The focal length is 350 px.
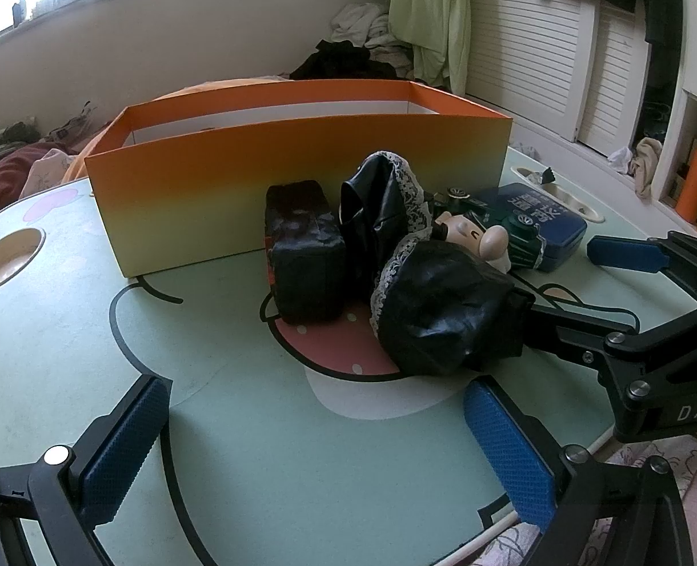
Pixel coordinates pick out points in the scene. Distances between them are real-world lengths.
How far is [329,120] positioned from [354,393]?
0.387 feet

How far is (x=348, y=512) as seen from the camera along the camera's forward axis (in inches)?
3.44

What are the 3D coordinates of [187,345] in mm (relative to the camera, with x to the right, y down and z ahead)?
(-65, 26, 129)

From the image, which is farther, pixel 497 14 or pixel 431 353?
pixel 497 14

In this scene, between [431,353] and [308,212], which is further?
[308,212]

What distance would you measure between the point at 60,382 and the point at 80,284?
68 mm

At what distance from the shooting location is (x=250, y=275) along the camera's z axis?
16.5 cm

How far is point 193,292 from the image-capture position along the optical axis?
0.503ft

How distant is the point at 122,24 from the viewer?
0.86 m

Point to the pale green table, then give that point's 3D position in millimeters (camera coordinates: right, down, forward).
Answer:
[31, 297], at (-179, 9, 139)

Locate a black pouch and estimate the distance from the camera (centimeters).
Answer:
[305,263], 12.1 centimeters

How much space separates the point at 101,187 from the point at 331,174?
110 millimetres

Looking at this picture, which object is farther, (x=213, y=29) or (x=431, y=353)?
(x=213, y=29)

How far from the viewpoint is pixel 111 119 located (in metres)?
1.07

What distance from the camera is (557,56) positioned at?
2.426 feet

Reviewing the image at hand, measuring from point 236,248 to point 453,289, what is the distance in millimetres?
114

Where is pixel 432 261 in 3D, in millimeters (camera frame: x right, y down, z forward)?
(28, -7, 115)

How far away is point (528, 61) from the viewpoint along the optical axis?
0.84 metres

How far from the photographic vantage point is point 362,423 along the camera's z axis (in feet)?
0.36
